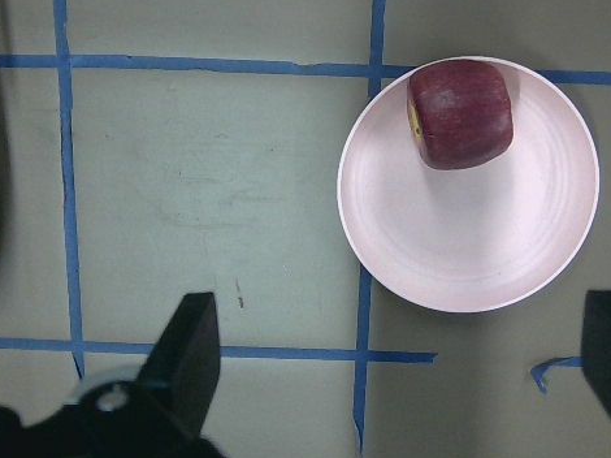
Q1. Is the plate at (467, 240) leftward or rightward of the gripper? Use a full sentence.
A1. Aligning the TCP with the plate at (467, 240) requires a shift to the right.

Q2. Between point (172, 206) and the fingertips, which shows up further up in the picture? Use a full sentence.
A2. Point (172, 206) is further up in the picture.

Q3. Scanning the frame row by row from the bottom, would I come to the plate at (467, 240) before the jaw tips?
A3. No.

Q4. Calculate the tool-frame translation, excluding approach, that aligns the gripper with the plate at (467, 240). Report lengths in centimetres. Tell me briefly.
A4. Shift 7.2 centimetres to the right and 9.4 centimetres down.

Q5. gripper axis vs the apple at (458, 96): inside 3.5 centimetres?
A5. No.

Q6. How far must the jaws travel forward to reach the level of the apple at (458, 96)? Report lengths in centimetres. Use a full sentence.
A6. To be level with the apple at (458, 96), the gripper must still advance 24.9 centimetres.

